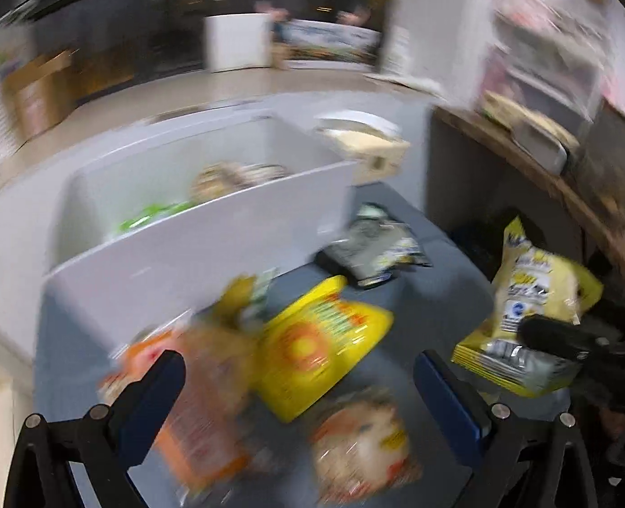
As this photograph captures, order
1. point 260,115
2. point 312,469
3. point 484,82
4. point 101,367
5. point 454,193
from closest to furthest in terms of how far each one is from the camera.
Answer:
point 312,469, point 101,367, point 260,115, point 484,82, point 454,193

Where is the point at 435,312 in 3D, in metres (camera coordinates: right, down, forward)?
(0.136, 0.062, 0.279)

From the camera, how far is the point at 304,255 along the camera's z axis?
0.983 ft

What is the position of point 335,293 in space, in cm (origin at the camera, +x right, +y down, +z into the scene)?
(2.2, 3.8, 26.3)

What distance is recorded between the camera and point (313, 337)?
231 mm

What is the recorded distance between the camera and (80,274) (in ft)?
0.491

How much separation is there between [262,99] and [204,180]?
18.4 cm

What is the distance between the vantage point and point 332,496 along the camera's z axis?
145mm

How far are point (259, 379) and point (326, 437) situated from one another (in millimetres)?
73

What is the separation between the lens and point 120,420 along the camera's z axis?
0.054 metres

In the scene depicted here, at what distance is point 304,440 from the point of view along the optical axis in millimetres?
182

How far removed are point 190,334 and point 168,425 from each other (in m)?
0.079

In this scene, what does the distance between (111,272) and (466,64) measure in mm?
823

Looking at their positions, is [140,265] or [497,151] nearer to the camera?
[140,265]

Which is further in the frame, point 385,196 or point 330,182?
point 385,196

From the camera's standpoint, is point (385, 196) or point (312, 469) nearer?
point (312, 469)

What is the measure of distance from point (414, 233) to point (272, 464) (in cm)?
32.7

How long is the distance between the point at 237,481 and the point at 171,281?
0.565ft

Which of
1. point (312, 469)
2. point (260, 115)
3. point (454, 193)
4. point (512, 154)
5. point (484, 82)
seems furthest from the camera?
point (454, 193)

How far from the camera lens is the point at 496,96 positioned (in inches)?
20.40

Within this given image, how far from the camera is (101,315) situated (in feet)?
0.599

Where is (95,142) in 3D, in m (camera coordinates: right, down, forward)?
(-0.328, -0.178, 0.302)

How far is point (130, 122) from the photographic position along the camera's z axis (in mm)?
327
